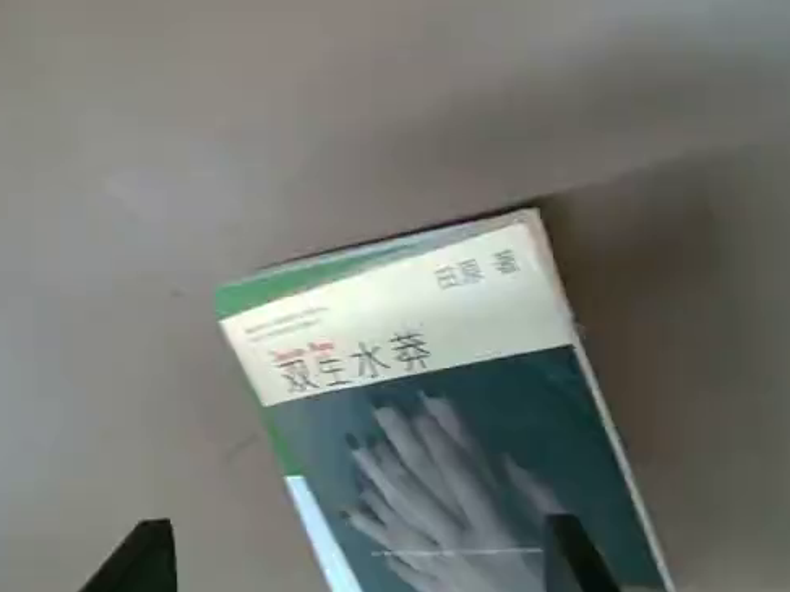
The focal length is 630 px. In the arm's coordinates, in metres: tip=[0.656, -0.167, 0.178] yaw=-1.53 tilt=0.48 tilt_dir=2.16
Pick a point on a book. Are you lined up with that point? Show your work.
Book: pixel (417, 368)
Going straight down, the gripper lands at: (491, 347)
Gap right in the picture ≈ -0.033 m
Gap up in the picture ≈ -0.017 m
Picture right, in the arm's axes = (cos(yaw), sin(yaw)) = (cos(-1.53), sin(-1.53)) = (0.041, -0.999)
Picture up, in the arm's axes = (-sin(yaw), cos(yaw)) = (0.999, 0.041)
Move = gap right * picture right + gap up * picture up = -0.033 * (0.041, -0.999) + (-0.017) * (0.999, 0.041) = (-0.018, 0.032) m
Goal = tip + move = (0.656, -0.167) + (-0.018, 0.032) = (0.638, -0.135) m
Distance to move = sqrt((-0.018)^2 + 0.032^2) = 0.037 m
Lined up (within 0.02 m)? 0.037 >= 0.02, so no
